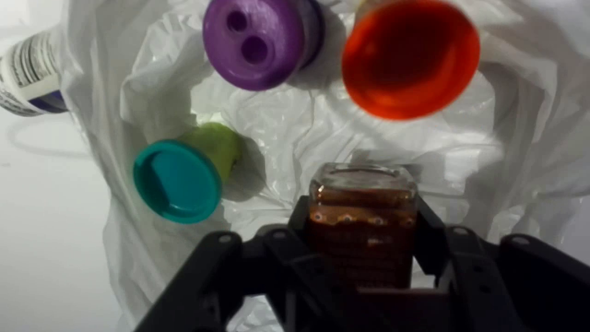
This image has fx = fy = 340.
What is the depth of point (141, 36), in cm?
18.0
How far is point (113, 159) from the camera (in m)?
0.18
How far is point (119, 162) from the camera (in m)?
0.18
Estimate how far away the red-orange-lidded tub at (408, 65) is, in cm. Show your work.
Physical size ≈ 5.1 cm
Edges: (342, 60), (479, 60)
Size in pixels = 479 − 342 = 137 px
Distance = focal length × physical size / size in pixels = 340 × 5.1 / 137 = 12.7 cm
